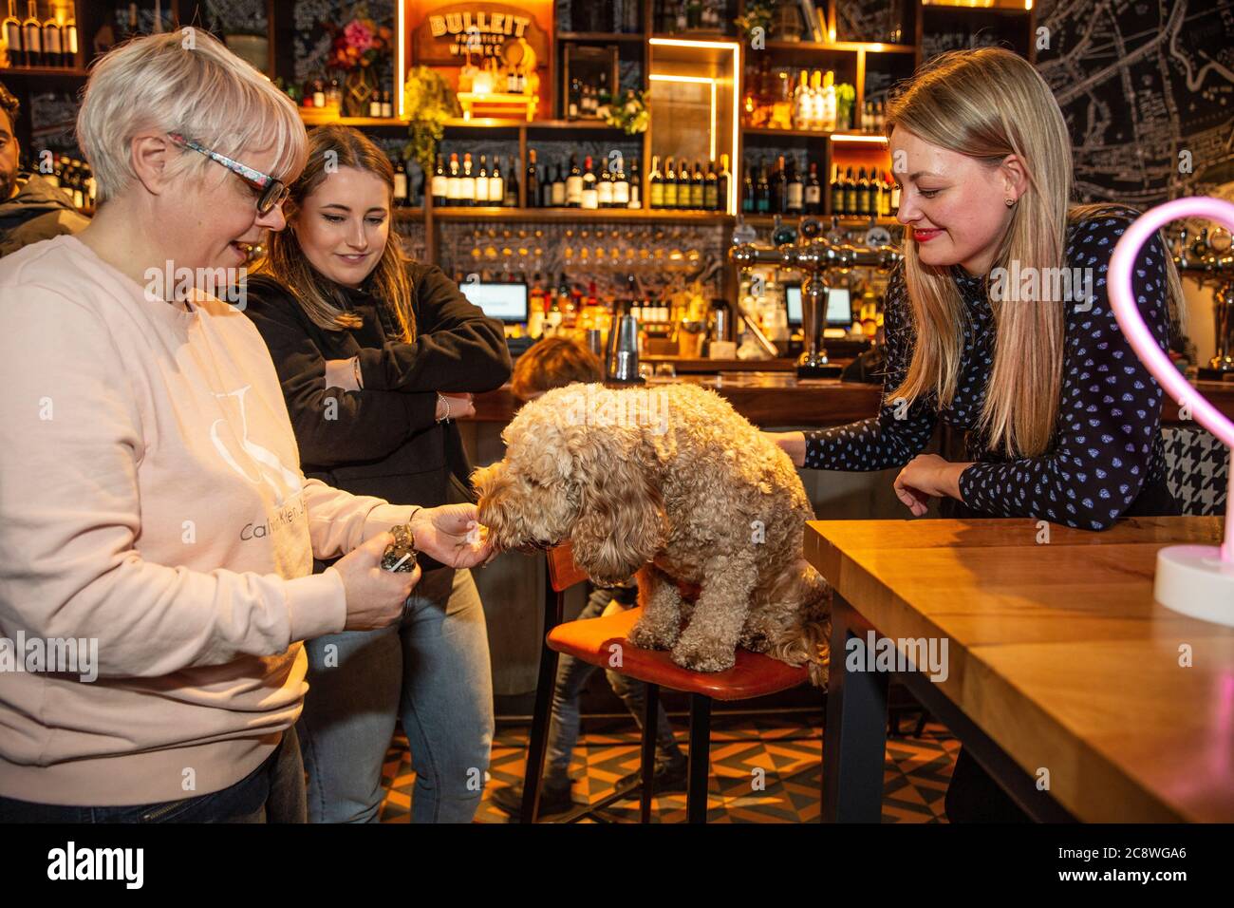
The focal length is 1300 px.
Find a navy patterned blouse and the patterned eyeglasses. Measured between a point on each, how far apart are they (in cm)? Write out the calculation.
Navy patterned blouse: pixel (1087, 409), depth ~ 133.7 cm
Patterned eyeglasses: pixel (245, 173), depth ~ 123.2 cm
Offset in the image plane ~ 86.5 cm
Depth offset = 133.7 - 123.2 = 10.5 cm
Total distance = sqrt(offset in the image plane**2 + depth offset**2) = sqrt(86.5**2 + 10.5**2) = 87.1 cm
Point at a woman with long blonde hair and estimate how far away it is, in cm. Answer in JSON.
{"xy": [1003, 320], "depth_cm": 140.5}
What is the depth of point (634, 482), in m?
1.458
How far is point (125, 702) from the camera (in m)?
1.177
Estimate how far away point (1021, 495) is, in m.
1.333
